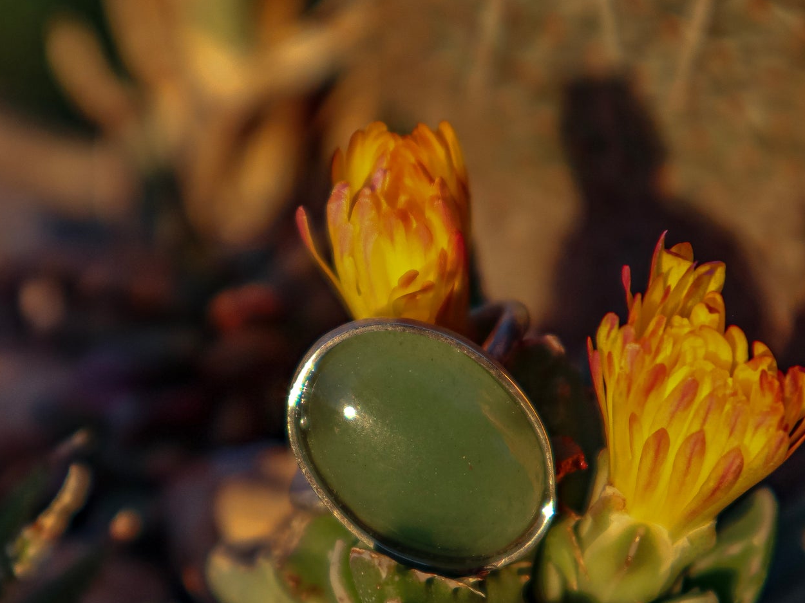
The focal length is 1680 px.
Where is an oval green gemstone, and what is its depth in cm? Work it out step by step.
Position in the image: (424, 445)
Opposite edges: (315, 358), (536, 534)
Size in pixels = √((536 − 315)² + (534 − 358)²) = 283 px
Real size ≈ 2.5 cm
Distance = focal length × real size ÷ size in pixels = 1680 × 2.5 ÷ 283 = 14.8 cm
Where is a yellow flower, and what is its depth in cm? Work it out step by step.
Position in the image: (693, 397)
Opposite edges: (662, 235), (713, 517)
Size in pixels = √((713 − 662)² + (517 − 235)²) = 287 px
Real size ≈ 2.5 cm
Distance = focal length × real size ÷ size in pixels = 1680 × 2.5 ÷ 287 = 14.6 cm
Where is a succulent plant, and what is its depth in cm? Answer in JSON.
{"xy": [491, 563], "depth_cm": 15.3}
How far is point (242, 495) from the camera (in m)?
0.215
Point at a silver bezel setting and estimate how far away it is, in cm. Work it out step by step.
Position in the image: (348, 517)
Opposite edges: (311, 350), (532, 547)
Size in pixels = √((532 − 311)² + (547 − 350)²) = 296 px
Real size ≈ 2.7 cm
Distance = focal length × real size ÷ size in pixels = 1680 × 2.7 ÷ 296 = 15.3 cm
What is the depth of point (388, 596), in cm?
14.7
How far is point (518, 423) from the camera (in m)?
0.150
